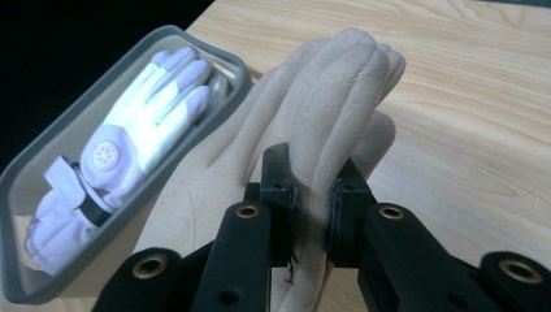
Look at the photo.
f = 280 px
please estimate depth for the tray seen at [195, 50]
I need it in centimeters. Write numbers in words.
thirty-two centimetres

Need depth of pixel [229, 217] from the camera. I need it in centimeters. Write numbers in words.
seven centimetres

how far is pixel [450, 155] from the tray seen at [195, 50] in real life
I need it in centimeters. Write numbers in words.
twenty-eight centimetres

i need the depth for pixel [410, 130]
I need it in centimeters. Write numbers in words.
twenty-six centimetres

